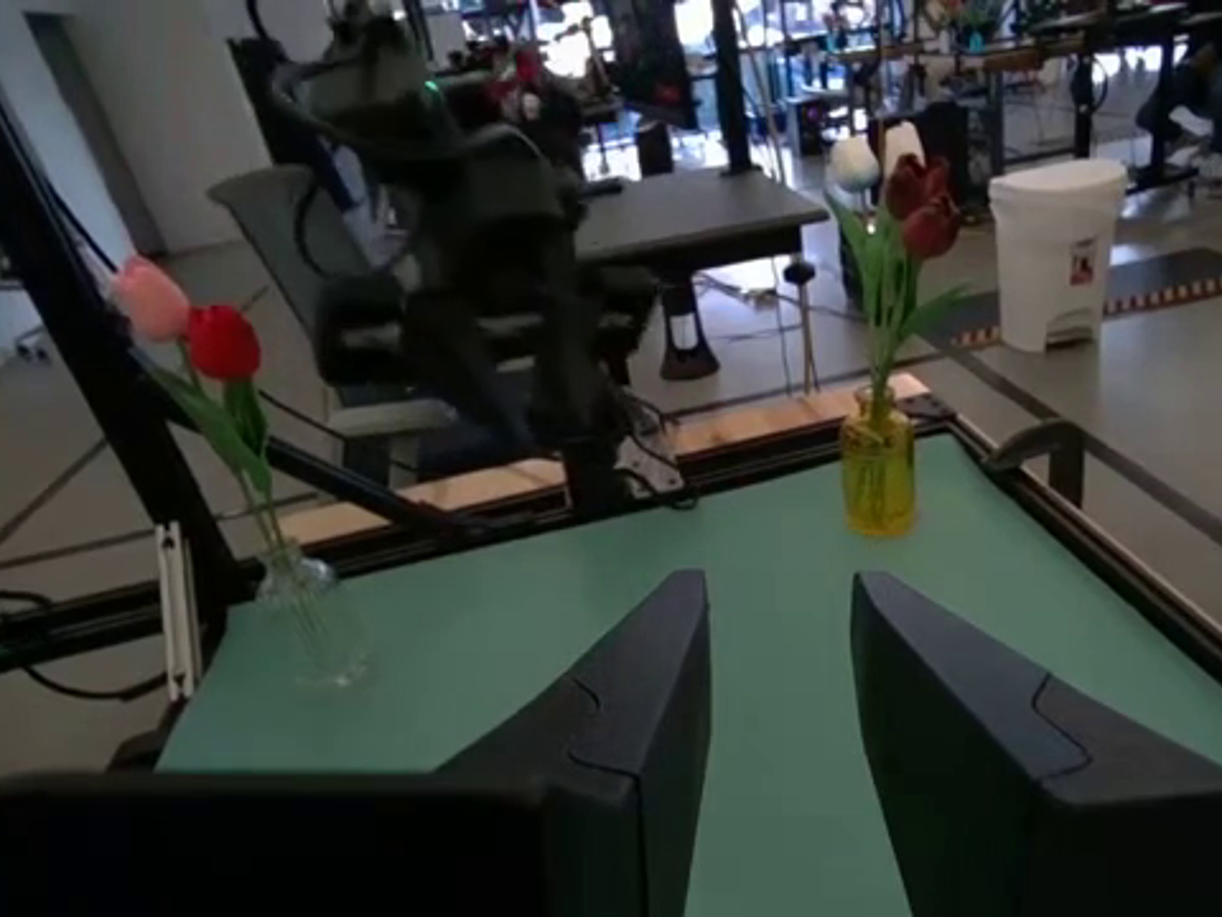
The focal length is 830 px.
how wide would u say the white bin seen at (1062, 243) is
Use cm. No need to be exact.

38 centimetres

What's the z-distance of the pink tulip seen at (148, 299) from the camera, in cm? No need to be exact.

48 centimetres

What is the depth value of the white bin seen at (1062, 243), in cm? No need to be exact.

287 centimetres

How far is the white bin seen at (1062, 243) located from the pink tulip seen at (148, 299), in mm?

2936 millimetres

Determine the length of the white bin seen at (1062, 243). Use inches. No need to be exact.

25 inches

